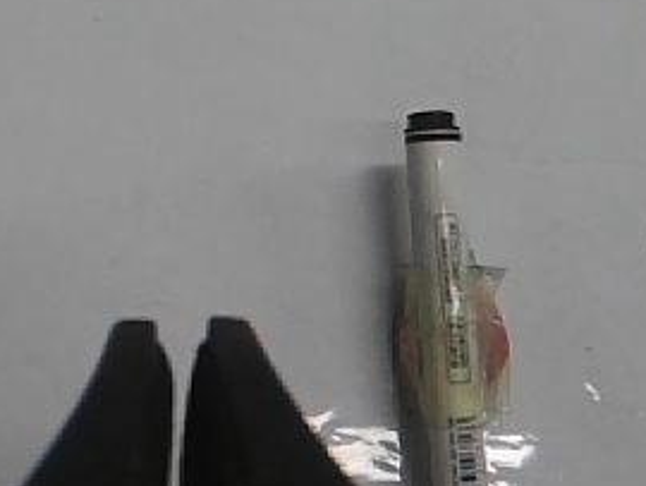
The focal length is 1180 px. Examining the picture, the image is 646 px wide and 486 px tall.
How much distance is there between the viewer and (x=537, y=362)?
1.172 feet

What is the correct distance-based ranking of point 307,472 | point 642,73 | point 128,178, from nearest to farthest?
point 307,472
point 128,178
point 642,73

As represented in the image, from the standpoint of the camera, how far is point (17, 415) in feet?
1.08

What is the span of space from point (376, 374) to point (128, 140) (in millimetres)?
98

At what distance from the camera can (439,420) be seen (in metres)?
0.33

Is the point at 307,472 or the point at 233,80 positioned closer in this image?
the point at 307,472

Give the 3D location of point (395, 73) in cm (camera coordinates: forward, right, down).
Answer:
(35.7, 2.2, -5.1)

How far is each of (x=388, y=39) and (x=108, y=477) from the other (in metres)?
0.28

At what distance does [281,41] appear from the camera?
1.153 ft

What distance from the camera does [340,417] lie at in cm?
34.6

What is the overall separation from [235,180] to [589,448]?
0.408 feet

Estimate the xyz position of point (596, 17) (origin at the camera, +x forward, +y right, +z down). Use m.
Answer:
(0.370, 0.084, -0.069)

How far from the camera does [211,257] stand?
343mm

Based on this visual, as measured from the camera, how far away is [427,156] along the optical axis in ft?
1.08

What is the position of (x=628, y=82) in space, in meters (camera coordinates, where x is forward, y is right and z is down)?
(0.370, 0.092, -0.049)

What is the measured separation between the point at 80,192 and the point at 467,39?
0.13 m

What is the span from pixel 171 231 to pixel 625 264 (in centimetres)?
13.4

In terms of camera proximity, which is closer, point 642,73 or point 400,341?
point 400,341

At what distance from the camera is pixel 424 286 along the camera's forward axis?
13.10 inches

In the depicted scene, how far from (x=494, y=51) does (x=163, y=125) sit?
0.10 m

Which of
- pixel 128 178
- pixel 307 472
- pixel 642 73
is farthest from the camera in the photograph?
pixel 642 73

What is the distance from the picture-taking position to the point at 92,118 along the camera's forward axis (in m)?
0.34

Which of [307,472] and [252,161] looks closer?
[307,472]
